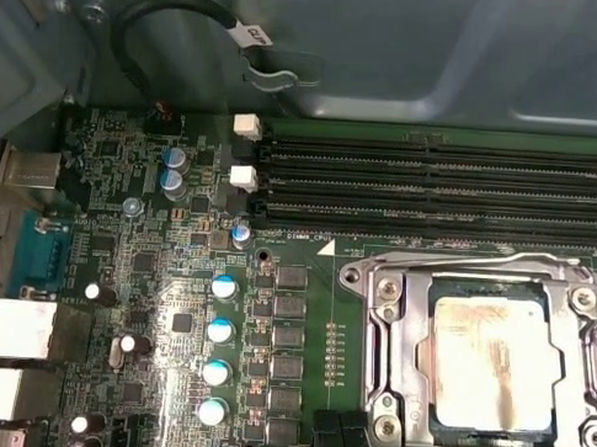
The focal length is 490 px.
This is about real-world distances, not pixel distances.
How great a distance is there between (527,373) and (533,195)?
6.7 cm

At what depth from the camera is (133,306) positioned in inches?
6.75

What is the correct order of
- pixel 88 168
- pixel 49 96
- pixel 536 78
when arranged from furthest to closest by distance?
pixel 88 168 > pixel 536 78 > pixel 49 96

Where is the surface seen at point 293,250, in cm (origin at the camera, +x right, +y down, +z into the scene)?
(-0.2, 1.0, 17.8)

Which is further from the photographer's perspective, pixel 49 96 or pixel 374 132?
pixel 374 132

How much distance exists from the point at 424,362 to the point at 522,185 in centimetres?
7.9

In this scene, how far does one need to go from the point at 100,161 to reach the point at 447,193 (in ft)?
0.434

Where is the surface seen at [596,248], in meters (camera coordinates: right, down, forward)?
(0.112, 0.009, 0.180)

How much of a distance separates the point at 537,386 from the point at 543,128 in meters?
0.100

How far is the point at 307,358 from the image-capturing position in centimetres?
16.7

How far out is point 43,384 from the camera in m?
0.150

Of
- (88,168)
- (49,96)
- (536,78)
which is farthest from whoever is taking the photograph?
(88,168)

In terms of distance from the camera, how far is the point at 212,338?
0.160 m

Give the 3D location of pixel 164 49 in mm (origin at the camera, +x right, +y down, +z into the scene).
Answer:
(-44, -56, 161)

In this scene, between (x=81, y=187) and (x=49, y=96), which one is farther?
(x=81, y=187)

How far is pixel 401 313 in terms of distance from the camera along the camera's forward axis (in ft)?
0.551

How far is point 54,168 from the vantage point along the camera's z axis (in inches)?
6.30

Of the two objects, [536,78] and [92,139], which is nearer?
[536,78]

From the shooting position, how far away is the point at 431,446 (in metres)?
0.153

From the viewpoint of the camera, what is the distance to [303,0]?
0.470 ft

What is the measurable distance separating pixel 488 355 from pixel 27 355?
14.2 cm

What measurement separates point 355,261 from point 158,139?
3.51 inches

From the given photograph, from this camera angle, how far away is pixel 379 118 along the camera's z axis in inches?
7.75
